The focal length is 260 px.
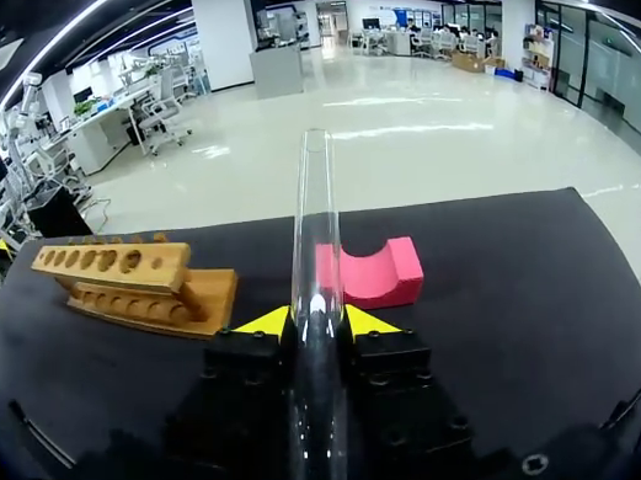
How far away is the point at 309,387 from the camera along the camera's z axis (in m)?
0.085

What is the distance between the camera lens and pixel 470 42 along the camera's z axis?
3787 mm

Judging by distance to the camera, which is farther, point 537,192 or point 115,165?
point 115,165

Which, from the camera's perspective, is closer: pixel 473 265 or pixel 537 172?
pixel 473 265

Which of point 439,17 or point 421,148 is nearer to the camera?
point 421,148

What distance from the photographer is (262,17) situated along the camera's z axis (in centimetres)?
374.5

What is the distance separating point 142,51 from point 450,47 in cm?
732.6

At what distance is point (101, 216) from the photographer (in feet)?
5.749

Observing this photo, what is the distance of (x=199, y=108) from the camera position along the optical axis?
3518 millimetres

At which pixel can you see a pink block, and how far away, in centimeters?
(378,276), 19.8 centimeters

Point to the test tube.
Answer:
[314,211]

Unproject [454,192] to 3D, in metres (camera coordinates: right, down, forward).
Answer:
(0.911, -0.305, 1.581)

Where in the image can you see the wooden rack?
(133,278)

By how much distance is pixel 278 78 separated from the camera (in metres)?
3.089

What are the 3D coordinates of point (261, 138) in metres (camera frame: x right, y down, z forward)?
(-0.583, -0.983, 2.361)

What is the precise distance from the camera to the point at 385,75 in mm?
3645

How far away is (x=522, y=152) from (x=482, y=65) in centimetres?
372.7

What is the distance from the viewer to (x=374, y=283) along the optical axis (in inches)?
7.72

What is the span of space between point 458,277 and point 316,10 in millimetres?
6722

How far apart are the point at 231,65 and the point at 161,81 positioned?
6.414 feet
